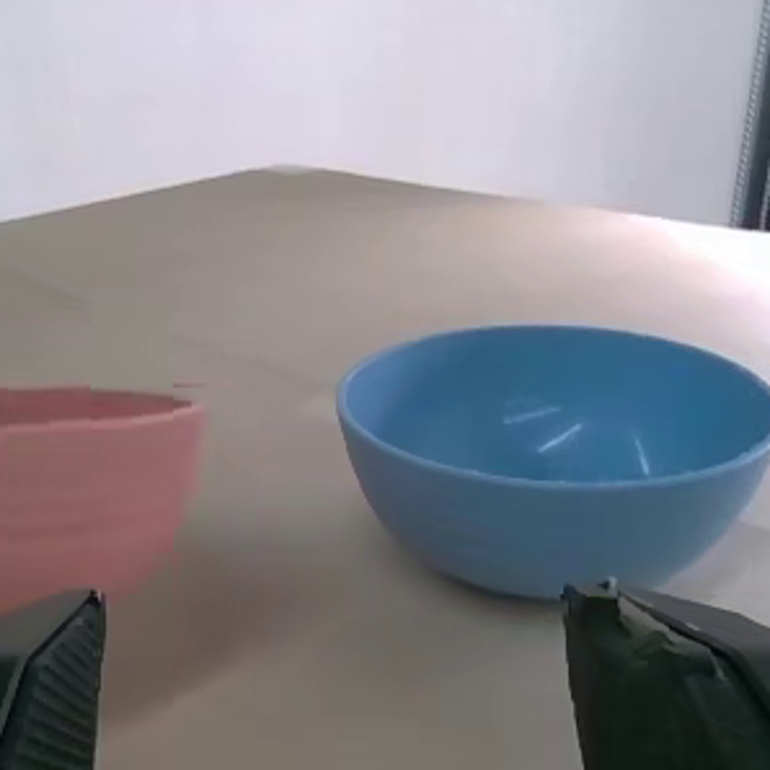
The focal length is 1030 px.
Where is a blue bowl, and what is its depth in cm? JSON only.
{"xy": [541, 461], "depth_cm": 35.9}
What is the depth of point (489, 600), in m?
0.312
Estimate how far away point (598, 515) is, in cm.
26.7
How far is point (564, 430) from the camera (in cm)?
36.0
